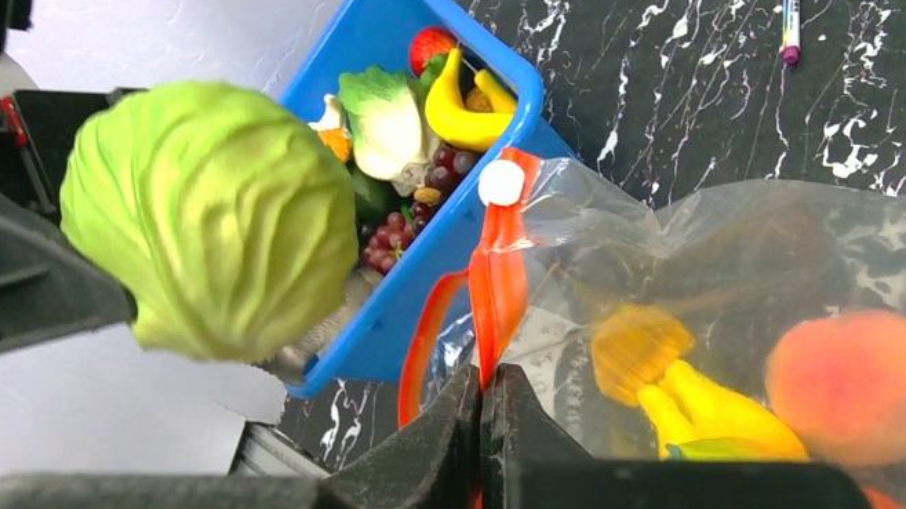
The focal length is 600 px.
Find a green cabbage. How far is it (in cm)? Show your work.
Pixel: (206, 199)
Opposite edges: (132, 95), (298, 337)
Size in the image = sqrt((298 - 132)^2 + (337 - 95)^2) = 293 px
True size: about 9.4 cm
Distance = focal length * true size / size in the image = 600 * 9.4 / 293 = 19.2 cm
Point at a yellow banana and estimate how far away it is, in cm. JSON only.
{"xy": [470, 130], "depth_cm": 50.2}
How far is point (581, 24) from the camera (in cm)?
56.8
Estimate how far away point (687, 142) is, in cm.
44.6
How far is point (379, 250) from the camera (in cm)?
60.0
